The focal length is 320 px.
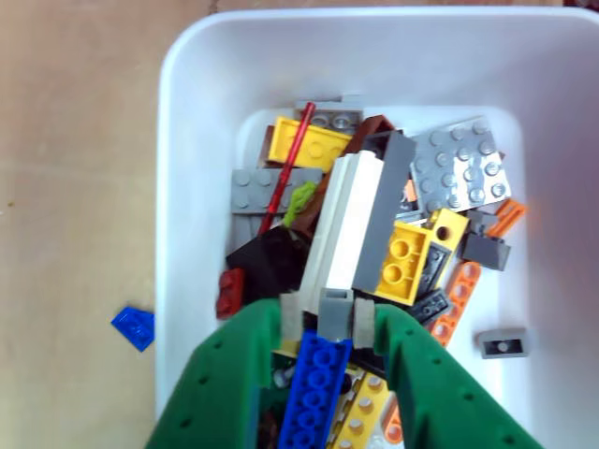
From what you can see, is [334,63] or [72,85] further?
[72,85]

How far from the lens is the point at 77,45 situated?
22.1 cm

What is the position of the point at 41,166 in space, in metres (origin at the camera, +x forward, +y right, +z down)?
(0.218, -0.172, -0.042)

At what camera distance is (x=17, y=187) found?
21.8 centimetres

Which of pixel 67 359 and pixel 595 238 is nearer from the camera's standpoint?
pixel 595 238

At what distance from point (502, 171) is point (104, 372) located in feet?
0.892

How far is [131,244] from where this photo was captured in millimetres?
213

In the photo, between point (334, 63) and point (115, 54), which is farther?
point (115, 54)

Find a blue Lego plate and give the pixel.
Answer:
(316,391)

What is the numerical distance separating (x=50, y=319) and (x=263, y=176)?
17.1cm

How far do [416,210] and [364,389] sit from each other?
0.329ft

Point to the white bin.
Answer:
(201, 112)

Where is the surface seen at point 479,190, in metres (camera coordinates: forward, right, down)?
(0.183, 0.102, -0.022)

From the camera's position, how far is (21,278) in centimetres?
21.5

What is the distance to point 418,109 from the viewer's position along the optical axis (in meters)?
0.199

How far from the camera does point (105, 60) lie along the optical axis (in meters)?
0.220

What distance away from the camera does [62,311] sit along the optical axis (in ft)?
0.697

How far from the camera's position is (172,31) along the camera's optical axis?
0.710 ft

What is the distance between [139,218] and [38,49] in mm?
142
